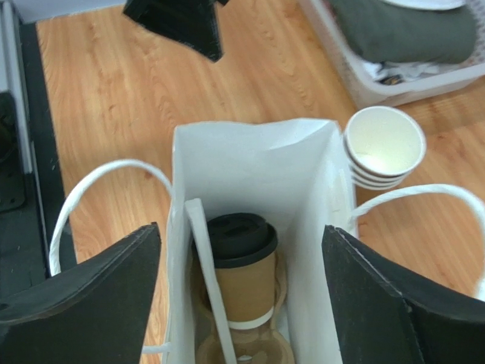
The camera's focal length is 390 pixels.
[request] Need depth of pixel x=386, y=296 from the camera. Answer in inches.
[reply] 3.3 inches
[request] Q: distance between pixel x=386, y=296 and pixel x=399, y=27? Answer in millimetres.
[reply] 528 millimetres
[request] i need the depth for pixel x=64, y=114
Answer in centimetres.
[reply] 58.7 centimetres
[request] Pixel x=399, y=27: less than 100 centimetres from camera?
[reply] yes
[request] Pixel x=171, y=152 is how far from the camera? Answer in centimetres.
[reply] 56.6 centimetres
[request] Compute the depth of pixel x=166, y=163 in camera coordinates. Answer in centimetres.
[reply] 55.8 centimetres
